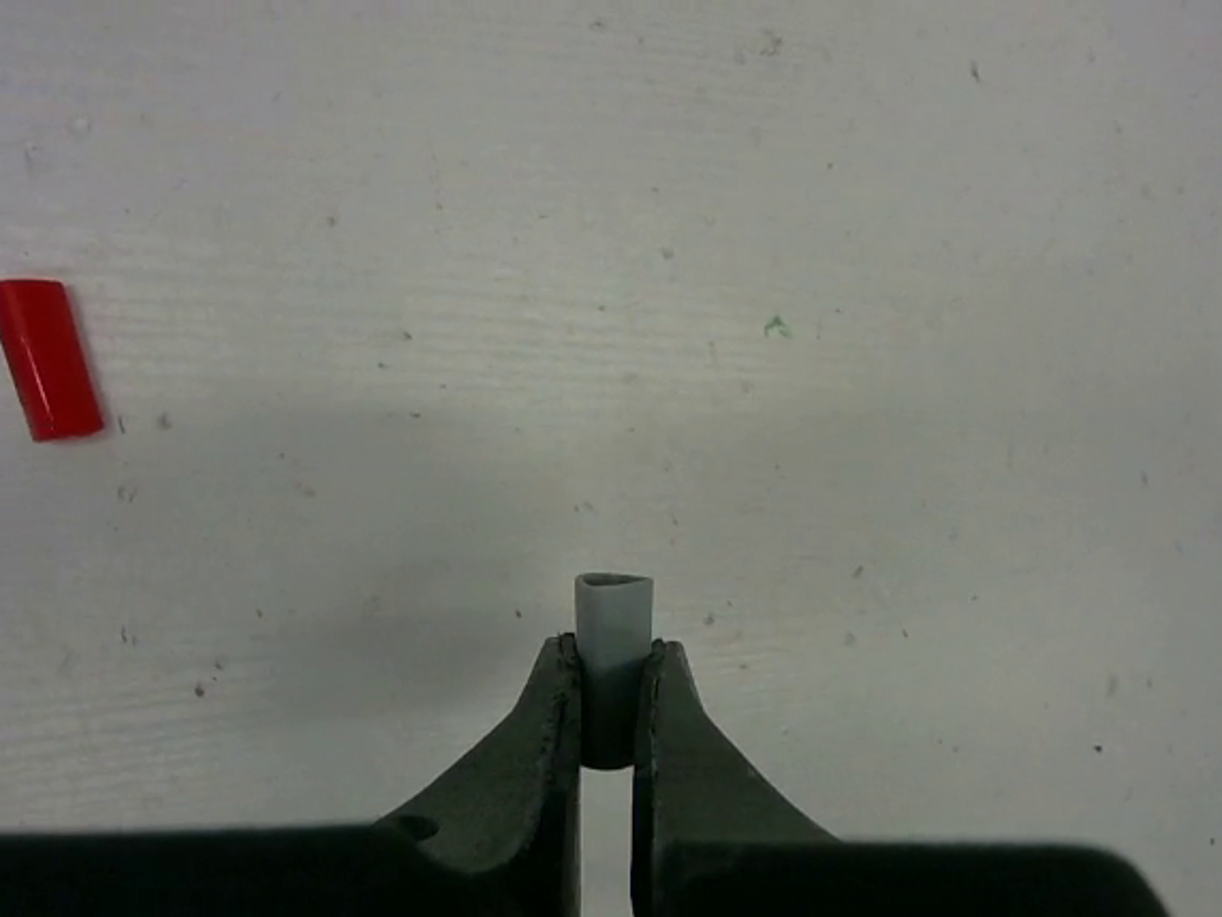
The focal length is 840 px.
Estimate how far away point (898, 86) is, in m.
0.214
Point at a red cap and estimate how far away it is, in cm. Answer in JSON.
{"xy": [35, 321], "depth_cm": 15.8}
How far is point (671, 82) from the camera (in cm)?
19.6
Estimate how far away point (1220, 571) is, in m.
0.269
